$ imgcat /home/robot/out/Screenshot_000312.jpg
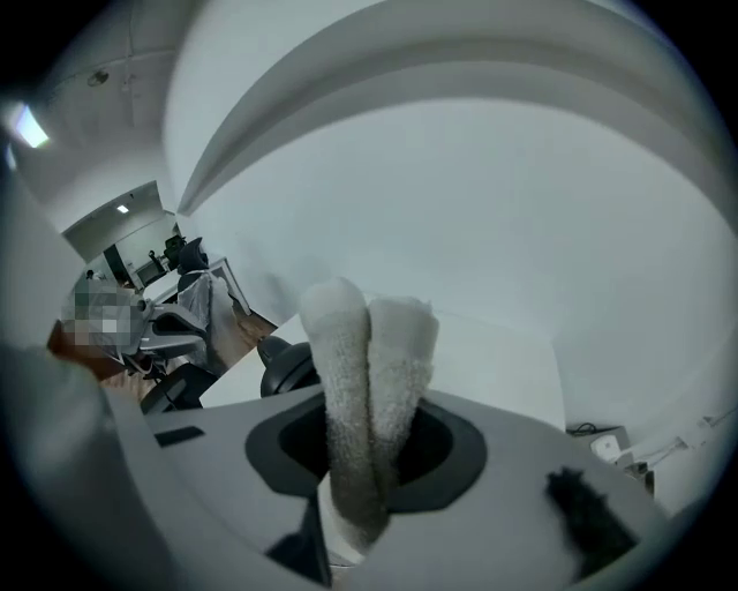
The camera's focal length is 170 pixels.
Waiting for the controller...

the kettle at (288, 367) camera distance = 6 inches
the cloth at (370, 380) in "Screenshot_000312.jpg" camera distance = 3 inches
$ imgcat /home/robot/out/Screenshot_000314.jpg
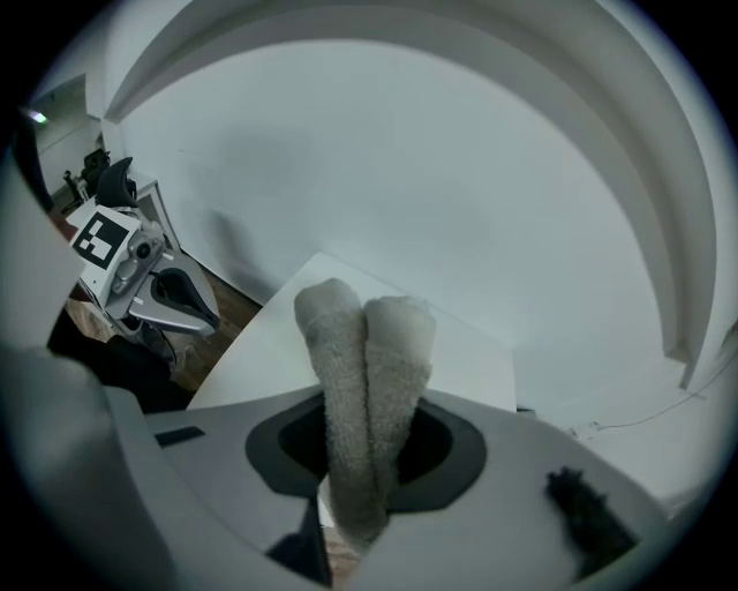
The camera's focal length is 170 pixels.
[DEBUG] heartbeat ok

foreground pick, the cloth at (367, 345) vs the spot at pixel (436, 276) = the cloth at (367, 345)
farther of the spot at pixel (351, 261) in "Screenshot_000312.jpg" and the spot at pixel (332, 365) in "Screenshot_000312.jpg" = the spot at pixel (351, 261) in "Screenshot_000312.jpg"
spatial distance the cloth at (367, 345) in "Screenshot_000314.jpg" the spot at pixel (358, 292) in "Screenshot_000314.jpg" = 16 inches
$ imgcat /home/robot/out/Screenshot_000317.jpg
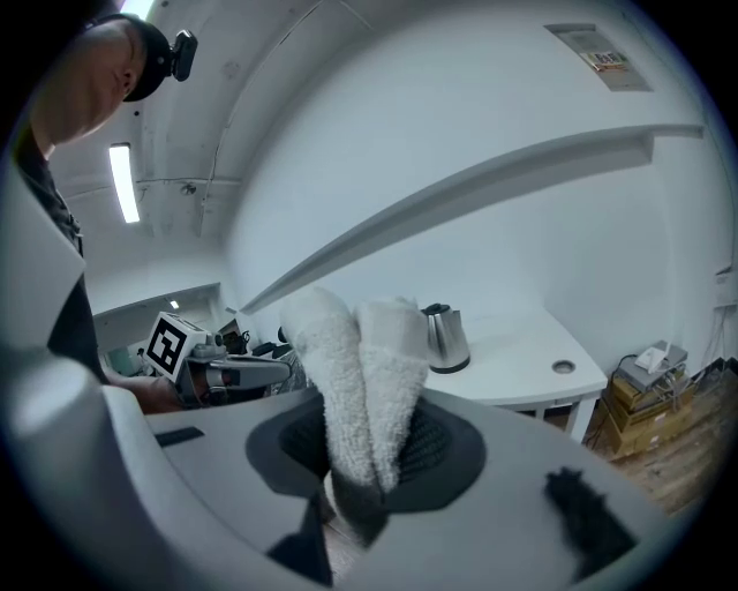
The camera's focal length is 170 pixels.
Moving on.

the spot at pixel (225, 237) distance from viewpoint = 105 inches
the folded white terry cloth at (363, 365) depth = 3 inches
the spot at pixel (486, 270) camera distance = 30 inches
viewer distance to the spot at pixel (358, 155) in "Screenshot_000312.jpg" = 15 inches
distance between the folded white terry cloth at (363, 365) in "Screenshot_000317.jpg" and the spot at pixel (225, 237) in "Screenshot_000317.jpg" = 155 inches
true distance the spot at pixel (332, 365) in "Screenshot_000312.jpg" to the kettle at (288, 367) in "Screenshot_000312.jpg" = 4 inches
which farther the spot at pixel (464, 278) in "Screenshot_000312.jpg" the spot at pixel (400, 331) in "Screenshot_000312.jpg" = the spot at pixel (464, 278) in "Screenshot_000312.jpg"
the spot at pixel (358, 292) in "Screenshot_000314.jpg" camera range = 19 inches
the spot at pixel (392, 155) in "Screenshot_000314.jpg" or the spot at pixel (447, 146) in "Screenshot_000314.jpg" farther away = the spot at pixel (392, 155) in "Screenshot_000314.jpg"
